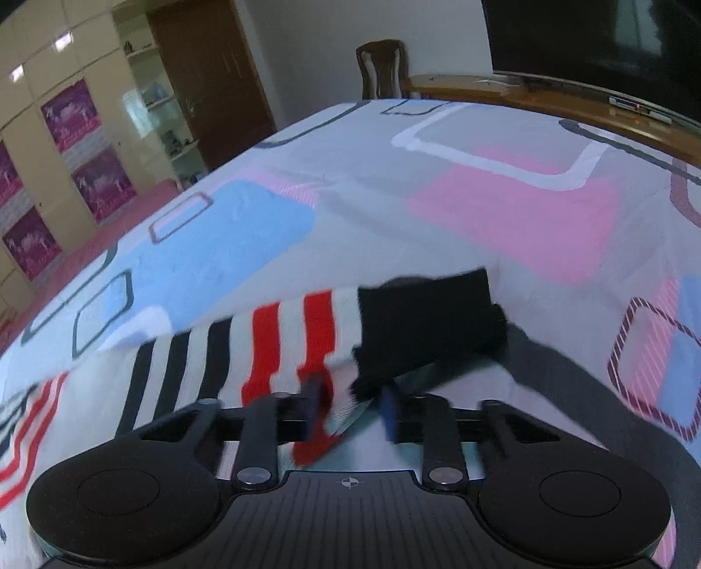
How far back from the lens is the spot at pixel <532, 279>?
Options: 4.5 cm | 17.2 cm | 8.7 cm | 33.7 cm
17.2 cm
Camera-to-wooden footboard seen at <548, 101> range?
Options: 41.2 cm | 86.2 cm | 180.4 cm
86.2 cm
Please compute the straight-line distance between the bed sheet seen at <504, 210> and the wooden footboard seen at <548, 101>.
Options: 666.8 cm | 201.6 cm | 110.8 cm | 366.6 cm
110.8 cm
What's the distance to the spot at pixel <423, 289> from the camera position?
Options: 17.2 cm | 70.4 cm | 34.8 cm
17.2 cm
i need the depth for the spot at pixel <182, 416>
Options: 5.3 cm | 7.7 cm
7.7 cm
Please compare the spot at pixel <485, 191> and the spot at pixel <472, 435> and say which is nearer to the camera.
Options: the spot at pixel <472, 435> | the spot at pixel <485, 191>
the spot at pixel <472, 435>
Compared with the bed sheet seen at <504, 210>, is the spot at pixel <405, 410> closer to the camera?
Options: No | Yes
Yes
